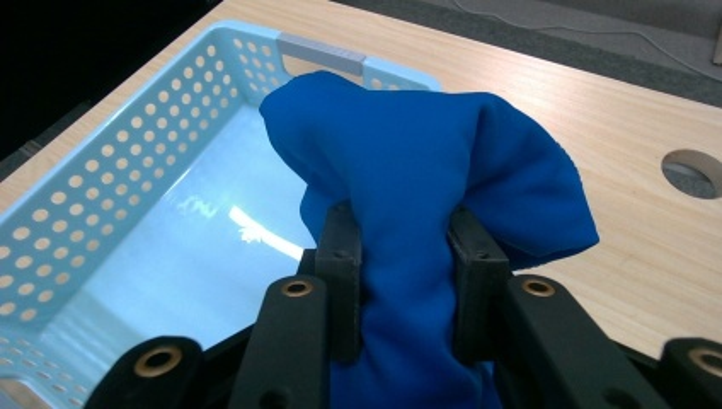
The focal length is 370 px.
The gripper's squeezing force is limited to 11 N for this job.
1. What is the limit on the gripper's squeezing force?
11 N
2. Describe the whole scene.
A black two-fingered gripper is holding a piece of dark blue fabric in the foreground. Behind it, an empty light blue plastic basket with perforated sides sits on a light wood table. The table has a round hole on the right, and a grey floor shows beyond its edge.
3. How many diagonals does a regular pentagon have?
A regular pentagon has five diagonals.
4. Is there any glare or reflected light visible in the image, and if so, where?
Yes, on the basket's shiny bottom.
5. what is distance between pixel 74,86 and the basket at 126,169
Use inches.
44
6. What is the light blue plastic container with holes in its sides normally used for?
It is normally used for holding and carrying items such as laundry or household things.
